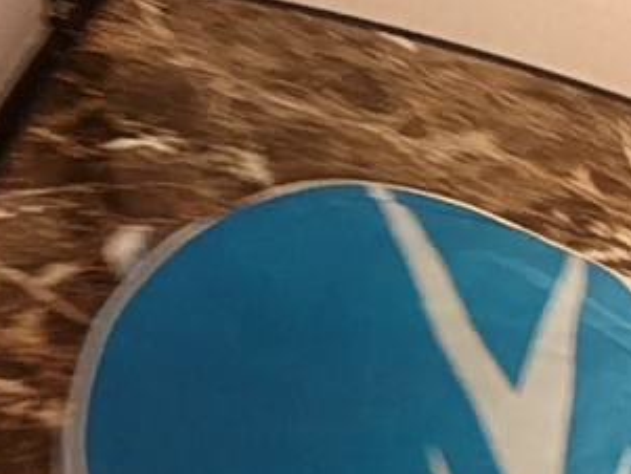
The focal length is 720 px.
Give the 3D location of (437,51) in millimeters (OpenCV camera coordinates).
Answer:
(63, -99, 369)

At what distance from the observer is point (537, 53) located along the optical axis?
1.312 ft

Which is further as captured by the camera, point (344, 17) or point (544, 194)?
point (344, 17)

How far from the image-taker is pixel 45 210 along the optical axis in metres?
0.270

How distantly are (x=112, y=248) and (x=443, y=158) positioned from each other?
0.494ft

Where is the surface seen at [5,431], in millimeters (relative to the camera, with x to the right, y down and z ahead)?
(-103, 62, 215)

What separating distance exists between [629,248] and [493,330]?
0.109 meters

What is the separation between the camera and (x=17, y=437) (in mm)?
215

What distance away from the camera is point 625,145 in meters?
0.350

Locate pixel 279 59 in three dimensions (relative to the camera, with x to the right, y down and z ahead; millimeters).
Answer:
(-18, -86, 343)

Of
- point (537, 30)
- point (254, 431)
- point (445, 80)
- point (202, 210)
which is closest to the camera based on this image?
point (254, 431)

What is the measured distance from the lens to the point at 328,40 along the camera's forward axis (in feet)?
1.175

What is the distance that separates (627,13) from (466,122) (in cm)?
12.7

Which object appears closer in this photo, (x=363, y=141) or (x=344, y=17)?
(x=363, y=141)

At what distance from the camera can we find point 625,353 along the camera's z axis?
0.799 ft

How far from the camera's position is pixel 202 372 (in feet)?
0.715

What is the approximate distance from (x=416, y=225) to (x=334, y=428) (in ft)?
0.284

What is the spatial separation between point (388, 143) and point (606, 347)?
0.435ft

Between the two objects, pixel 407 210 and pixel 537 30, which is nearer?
pixel 407 210

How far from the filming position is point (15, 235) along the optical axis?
26.1cm

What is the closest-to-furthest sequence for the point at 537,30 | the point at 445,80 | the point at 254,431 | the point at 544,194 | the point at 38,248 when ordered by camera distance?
1. the point at 254,431
2. the point at 38,248
3. the point at 544,194
4. the point at 445,80
5. the point at 537,30

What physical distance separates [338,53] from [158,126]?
10.2cm

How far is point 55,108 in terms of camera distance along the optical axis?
11.93 inches
